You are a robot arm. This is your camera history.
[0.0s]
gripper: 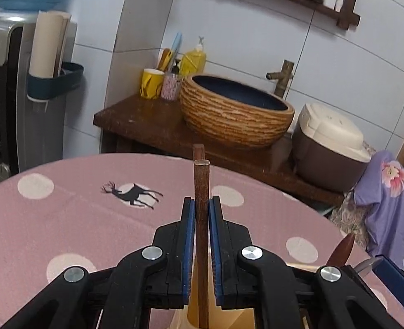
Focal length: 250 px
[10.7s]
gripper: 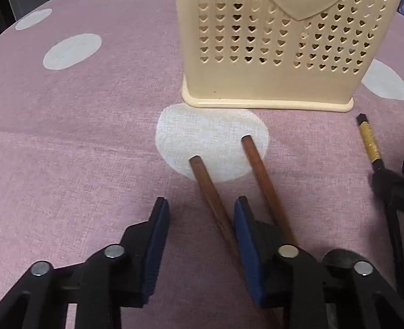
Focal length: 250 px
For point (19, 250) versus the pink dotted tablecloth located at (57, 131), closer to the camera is point (19, 250).
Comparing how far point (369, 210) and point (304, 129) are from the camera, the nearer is point (369, 210).
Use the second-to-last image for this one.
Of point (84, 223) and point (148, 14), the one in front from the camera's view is point (84, 223).
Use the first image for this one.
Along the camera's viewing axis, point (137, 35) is 30.7 in out.
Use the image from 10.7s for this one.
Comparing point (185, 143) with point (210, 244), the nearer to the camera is point (210, 244).
